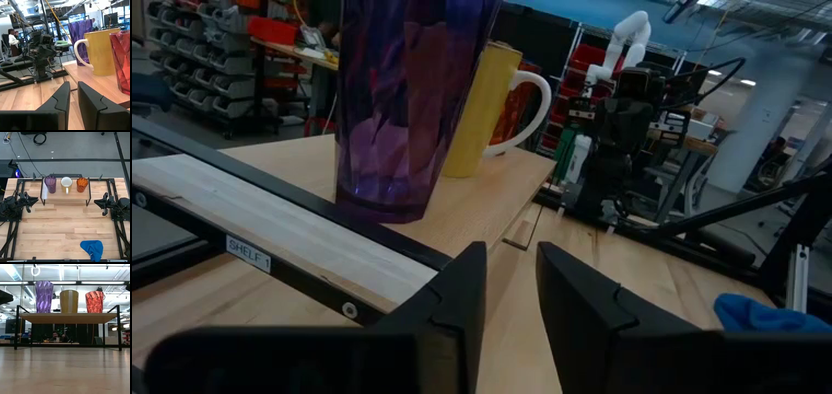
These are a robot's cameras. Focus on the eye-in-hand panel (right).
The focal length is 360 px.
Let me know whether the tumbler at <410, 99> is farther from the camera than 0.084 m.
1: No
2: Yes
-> 2
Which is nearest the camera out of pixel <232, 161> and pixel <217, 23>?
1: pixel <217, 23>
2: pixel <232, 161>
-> 2
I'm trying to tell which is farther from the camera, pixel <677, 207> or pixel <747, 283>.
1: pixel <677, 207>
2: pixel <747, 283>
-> 1
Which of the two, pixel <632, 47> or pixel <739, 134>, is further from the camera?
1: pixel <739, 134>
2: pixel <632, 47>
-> 1
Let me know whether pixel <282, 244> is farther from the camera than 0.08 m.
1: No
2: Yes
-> 2
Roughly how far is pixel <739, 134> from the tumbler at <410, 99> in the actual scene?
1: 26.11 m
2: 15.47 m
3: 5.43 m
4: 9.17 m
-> 3
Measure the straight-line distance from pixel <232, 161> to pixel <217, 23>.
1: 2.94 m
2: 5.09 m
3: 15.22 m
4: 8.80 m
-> 1
